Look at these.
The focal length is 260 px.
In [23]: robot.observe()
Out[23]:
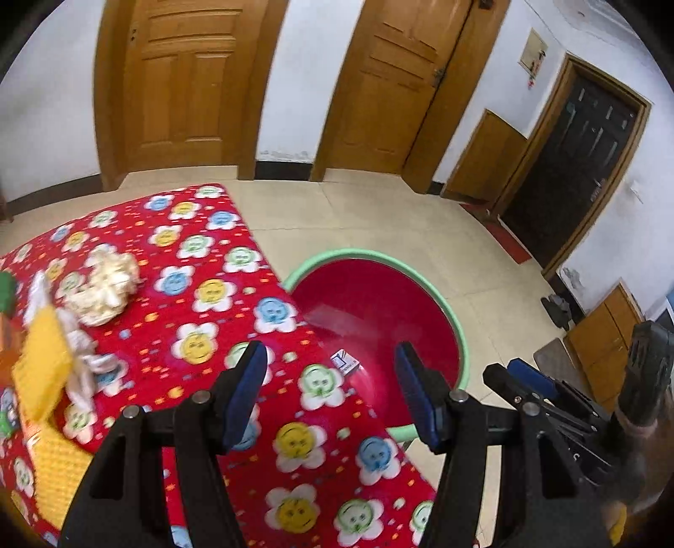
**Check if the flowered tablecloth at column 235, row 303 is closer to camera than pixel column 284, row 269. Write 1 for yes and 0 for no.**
1

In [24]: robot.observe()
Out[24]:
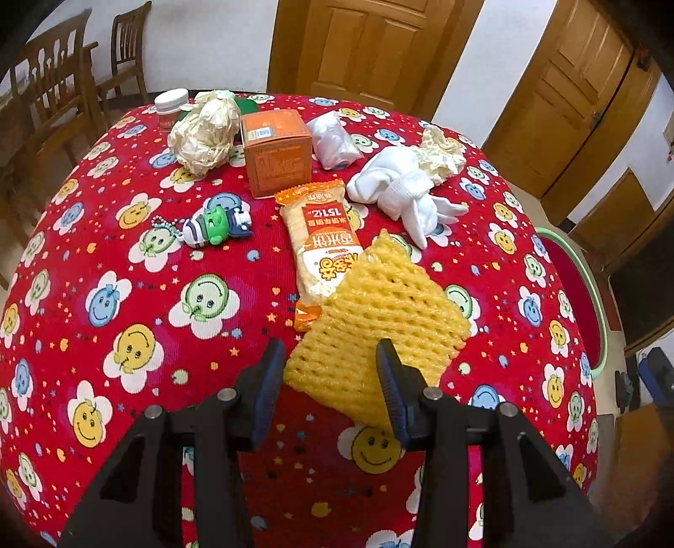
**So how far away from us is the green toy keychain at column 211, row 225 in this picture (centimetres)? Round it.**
14 centimeters.

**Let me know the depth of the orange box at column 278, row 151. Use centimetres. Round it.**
15 centimeters.

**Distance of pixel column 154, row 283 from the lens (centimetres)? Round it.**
13 centimeters.

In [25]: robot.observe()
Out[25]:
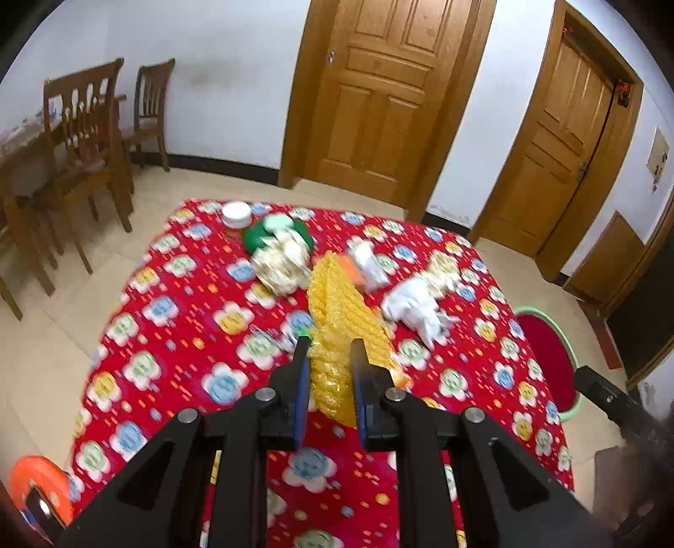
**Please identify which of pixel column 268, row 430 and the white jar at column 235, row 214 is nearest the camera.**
Pixel column 268, row 430.

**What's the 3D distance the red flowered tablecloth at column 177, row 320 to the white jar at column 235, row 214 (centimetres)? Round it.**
16 centimeters.

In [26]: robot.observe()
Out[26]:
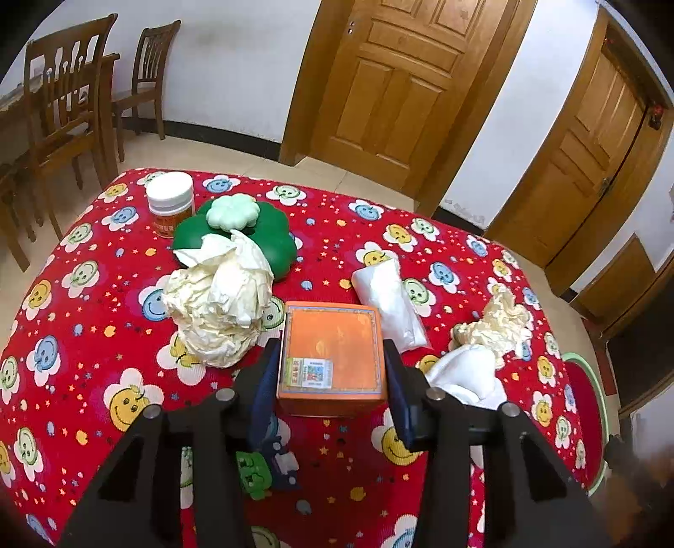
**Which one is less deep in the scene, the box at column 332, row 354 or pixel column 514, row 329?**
The box at column 332, row 354.

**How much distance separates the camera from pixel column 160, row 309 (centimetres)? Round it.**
14 centimeters.

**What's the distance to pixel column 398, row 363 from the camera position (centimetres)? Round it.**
10 centimeters.

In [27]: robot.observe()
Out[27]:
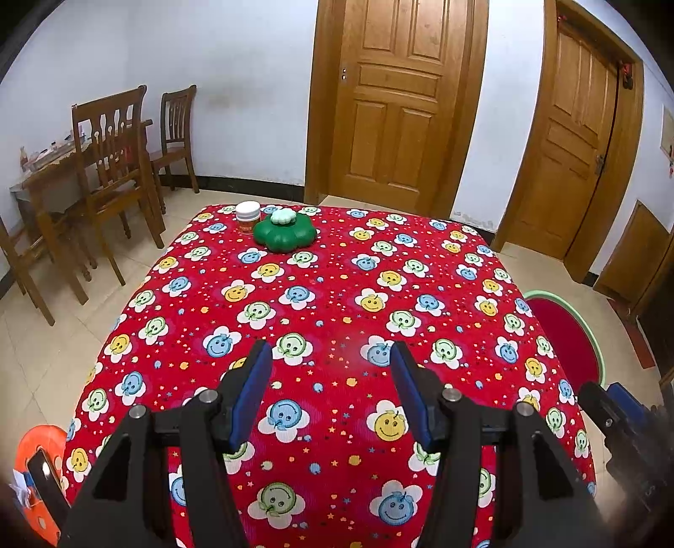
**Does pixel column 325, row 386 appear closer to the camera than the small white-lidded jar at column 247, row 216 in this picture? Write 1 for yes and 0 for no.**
1

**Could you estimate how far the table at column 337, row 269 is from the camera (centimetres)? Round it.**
34 centimeters.

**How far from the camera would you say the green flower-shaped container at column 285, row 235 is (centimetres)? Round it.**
36 centimeters.

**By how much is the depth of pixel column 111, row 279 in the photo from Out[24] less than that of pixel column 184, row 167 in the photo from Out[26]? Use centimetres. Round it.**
108 centimeters.

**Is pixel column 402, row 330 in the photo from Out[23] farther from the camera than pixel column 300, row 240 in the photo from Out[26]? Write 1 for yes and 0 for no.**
1

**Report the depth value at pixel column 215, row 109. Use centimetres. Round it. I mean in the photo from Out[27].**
144 centimeters.

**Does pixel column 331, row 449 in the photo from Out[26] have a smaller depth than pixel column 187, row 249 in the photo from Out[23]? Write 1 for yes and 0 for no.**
1

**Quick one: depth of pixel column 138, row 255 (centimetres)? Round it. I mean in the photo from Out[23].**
22 centimeters.

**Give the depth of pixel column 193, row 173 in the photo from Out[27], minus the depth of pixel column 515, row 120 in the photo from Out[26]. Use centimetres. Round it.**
86 centimeters.

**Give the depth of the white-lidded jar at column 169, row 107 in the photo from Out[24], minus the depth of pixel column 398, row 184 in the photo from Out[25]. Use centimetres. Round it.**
-147 centimeters.

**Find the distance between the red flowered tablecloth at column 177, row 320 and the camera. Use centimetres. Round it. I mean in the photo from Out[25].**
23 centimeters.

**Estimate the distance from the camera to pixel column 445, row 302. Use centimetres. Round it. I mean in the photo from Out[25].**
33 centimeters.

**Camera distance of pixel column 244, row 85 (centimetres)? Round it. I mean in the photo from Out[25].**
119 centimeters.

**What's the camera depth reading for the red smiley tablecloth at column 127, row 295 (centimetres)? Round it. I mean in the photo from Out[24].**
12 centimeters.

